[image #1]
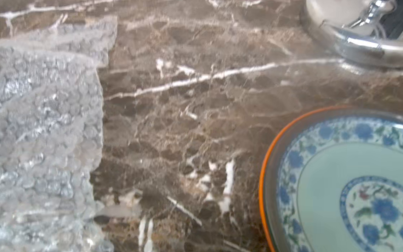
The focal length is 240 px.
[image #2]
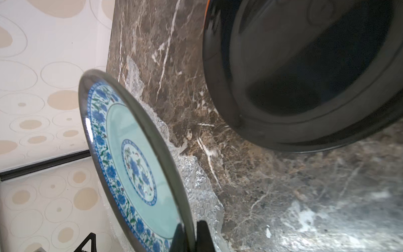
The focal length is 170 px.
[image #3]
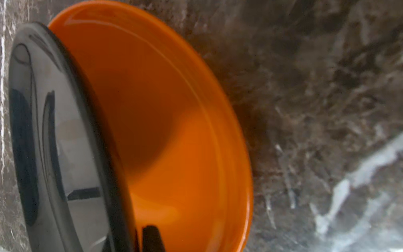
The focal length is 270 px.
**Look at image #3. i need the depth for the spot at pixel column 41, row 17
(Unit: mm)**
159 millimeters

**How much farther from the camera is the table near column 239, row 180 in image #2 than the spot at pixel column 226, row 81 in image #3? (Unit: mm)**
76 millimeters

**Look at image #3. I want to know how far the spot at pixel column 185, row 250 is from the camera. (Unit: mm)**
144 millimeters

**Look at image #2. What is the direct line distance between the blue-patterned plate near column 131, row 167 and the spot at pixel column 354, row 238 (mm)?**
179 millimeters

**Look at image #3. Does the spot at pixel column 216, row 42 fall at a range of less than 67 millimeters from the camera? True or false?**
False

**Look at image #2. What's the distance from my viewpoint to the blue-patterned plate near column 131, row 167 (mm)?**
141 millimeters

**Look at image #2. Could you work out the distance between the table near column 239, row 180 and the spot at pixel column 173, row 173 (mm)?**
144 millimeters

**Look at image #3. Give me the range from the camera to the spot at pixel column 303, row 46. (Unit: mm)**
105 millimeters

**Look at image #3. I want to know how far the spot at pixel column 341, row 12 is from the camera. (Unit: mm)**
97 millimeters

